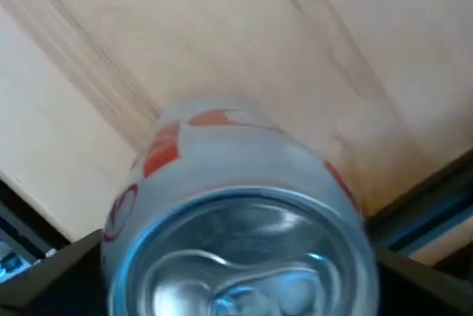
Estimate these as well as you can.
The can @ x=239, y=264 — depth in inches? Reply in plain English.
About 2.7in.
